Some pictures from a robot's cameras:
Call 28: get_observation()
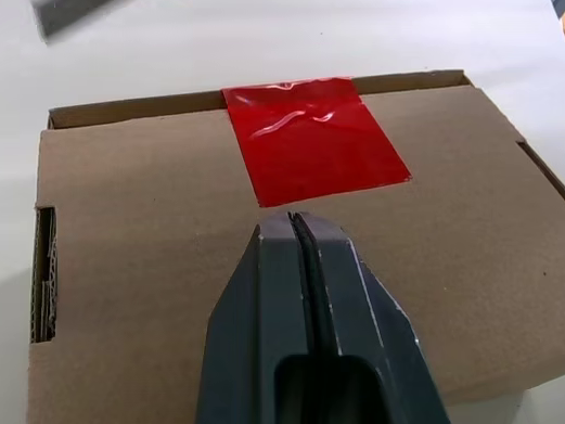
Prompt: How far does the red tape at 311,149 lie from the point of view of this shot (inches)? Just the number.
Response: 5.1

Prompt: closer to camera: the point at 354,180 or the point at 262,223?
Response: point at 262,223

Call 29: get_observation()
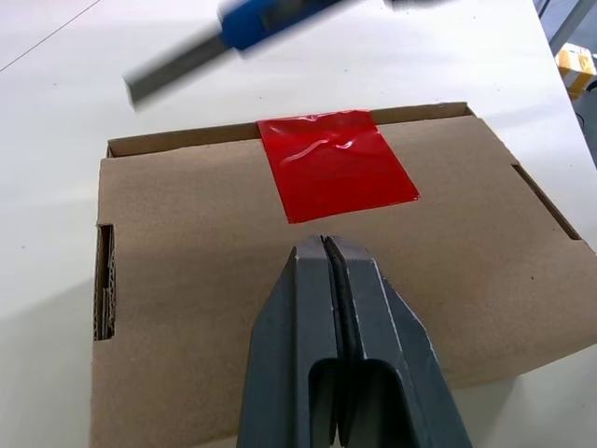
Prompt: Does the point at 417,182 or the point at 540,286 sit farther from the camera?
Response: point at 417,182

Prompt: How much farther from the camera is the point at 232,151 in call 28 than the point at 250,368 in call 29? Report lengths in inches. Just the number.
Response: 2.5

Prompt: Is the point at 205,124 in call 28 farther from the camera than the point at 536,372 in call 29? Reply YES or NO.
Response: NO

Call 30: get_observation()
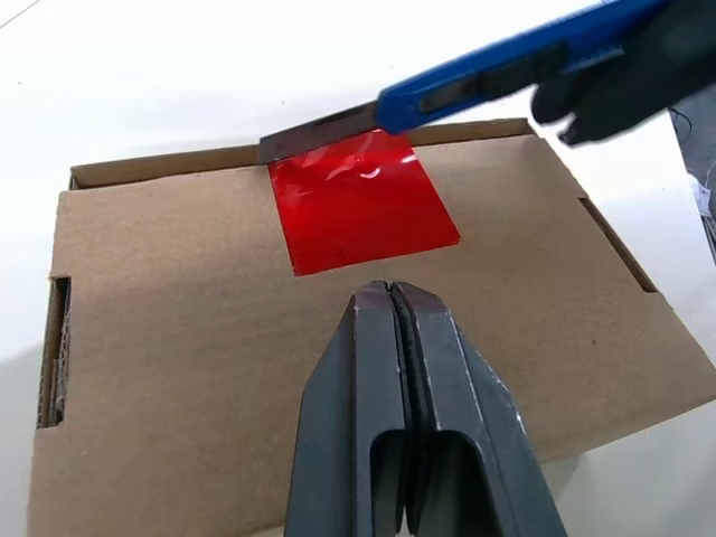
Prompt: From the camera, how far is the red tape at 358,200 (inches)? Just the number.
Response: 5.7

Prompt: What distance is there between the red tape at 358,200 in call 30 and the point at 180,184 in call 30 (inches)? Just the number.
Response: 2.2

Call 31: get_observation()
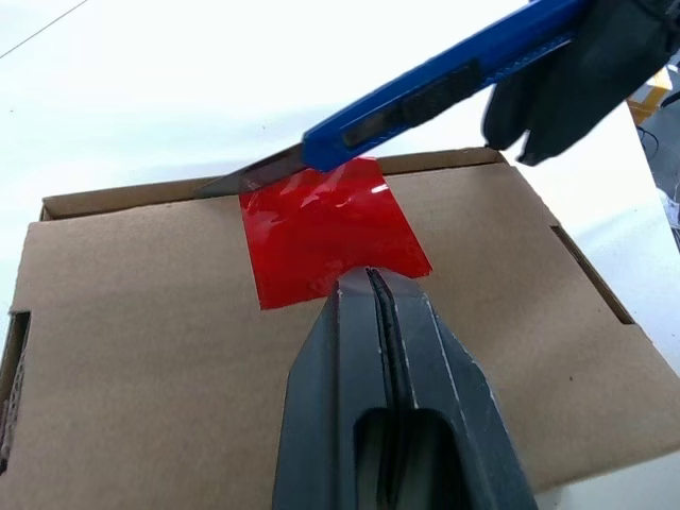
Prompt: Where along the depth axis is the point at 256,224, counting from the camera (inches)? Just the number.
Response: 4.5

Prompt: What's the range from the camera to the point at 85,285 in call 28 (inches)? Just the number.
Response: 3.7

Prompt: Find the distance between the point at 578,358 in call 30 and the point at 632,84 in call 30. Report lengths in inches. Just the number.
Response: 3.2

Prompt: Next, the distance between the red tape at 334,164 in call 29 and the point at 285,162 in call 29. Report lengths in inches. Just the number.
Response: 0.7

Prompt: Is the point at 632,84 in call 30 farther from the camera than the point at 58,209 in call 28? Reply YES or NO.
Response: YES

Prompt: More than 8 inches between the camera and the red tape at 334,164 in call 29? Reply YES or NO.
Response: NO

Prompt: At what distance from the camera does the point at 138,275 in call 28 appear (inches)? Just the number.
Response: 3.8

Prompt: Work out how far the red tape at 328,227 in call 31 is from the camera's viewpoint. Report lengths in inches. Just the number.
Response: 4.5

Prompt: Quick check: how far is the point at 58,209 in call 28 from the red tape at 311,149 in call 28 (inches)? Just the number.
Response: 2.8

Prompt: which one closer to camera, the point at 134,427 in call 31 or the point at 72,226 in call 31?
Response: point at 134,427 in call 31

